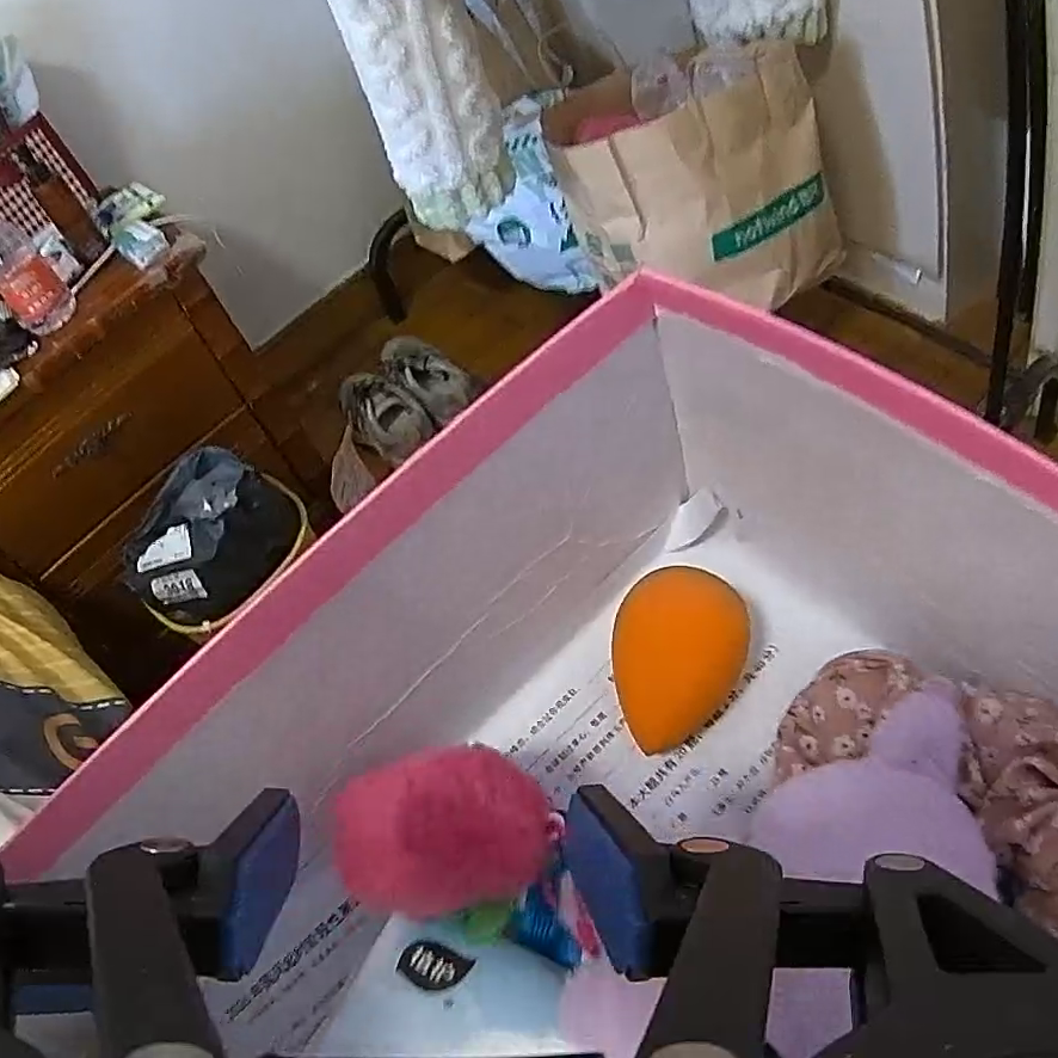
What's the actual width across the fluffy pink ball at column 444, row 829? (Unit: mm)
39 mm
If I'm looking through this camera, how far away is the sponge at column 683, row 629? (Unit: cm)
23.8 cm
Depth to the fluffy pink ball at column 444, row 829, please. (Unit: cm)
20.5 cm
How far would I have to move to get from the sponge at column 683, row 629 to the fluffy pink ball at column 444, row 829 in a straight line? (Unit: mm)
87 mm
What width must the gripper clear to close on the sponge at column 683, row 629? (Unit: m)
0.039 m
